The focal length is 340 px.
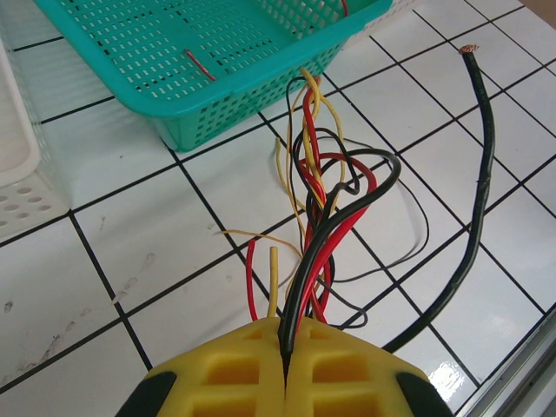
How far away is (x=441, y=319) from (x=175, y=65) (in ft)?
1.172

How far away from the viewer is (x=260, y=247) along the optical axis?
294 millimetres

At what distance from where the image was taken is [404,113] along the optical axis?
15.32 inches

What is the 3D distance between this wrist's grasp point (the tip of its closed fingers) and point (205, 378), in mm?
31

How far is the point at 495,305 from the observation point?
30.3 cm

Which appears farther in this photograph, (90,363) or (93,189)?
(93,189)

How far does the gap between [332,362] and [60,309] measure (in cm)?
24.9

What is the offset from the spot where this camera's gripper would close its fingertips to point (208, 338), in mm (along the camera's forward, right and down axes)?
(163, -52, 62)

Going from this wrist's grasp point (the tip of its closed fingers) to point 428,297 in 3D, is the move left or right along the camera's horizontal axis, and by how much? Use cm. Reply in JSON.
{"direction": "right", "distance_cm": 13.1}

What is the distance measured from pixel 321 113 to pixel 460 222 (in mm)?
180

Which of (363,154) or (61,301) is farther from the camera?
(363,154)

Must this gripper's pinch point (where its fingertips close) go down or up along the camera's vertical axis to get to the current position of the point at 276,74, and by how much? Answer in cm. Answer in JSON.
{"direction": "up", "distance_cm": 13.3}

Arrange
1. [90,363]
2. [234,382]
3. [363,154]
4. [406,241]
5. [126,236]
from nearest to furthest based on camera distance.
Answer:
1. [234,382]
2. [90,363]
3. [126,236]
4. [406,241]
5. [363,154]

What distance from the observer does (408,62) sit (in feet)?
1.410

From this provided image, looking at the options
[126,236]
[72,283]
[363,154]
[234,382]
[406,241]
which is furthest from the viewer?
[363,154]

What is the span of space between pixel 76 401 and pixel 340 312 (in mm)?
198

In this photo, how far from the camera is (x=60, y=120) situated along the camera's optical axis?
319mm

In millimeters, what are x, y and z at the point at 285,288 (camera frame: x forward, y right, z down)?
(282, 7, 64)

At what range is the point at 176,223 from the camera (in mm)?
292

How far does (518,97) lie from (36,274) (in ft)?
1.816

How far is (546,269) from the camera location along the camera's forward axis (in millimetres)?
327

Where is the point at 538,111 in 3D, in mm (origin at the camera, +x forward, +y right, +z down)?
(427, 328, -124)

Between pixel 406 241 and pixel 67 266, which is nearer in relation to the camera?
pixel 67 266

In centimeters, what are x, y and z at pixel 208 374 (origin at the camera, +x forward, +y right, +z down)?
(6.8, -1.4, 3.3)

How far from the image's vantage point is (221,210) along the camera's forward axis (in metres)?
0.303

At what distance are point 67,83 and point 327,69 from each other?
0.276 meters

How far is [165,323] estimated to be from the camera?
0.257m
